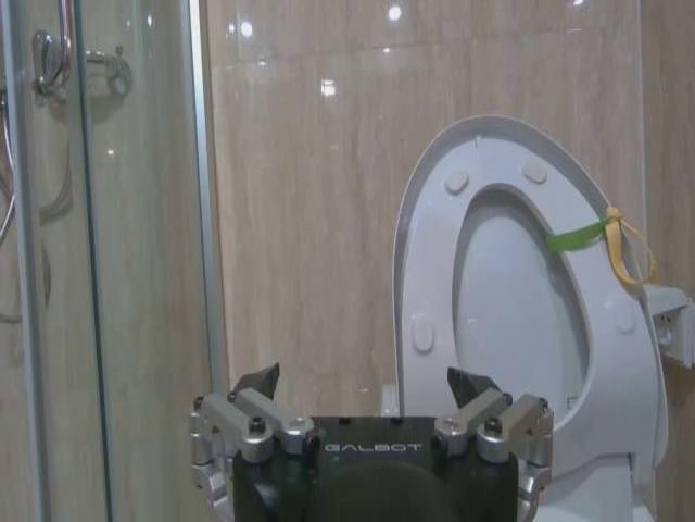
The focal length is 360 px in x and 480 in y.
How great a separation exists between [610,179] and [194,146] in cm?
99.1

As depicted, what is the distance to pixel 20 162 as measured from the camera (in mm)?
422

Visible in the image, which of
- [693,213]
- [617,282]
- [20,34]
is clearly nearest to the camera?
[20,34]

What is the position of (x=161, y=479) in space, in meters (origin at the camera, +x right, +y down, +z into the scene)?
(-0.389, 0.332, 0.735)

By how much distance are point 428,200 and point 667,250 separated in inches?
24.80

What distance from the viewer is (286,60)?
0.88 meters

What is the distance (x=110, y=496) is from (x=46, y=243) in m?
0.33

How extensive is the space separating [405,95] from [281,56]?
319 mm

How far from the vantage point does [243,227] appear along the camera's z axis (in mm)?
868

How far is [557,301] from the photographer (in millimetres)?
580

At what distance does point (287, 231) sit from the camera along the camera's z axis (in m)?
0.86

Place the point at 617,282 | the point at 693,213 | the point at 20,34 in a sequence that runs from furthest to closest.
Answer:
1. the point at 693,213
2. the point at 617,282
3. the point at 20,34

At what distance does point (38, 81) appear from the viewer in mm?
447

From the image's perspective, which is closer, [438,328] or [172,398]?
[438,328]

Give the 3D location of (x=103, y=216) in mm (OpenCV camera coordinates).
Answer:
(-382, -59, 552)

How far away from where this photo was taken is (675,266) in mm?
785

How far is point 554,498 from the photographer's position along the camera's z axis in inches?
18.55

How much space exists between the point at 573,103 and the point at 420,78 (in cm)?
37.0

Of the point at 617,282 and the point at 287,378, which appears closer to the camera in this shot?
the point at 617,282

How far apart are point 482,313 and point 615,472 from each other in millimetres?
234

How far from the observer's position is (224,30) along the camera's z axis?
0.90 meters

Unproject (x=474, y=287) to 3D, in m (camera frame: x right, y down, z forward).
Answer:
(0.214, 0.027, 0.597)
